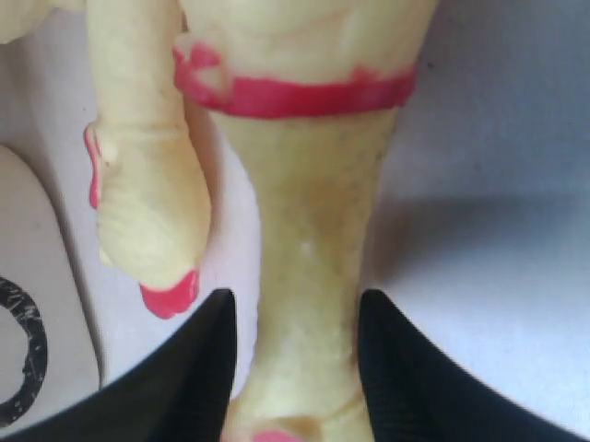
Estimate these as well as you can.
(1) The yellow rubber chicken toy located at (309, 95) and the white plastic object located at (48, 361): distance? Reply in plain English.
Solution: distance from the yellow rubber chicken toy located at (309, 95) to the white plastic object located at (48, 361) is roughly 18.9 cm
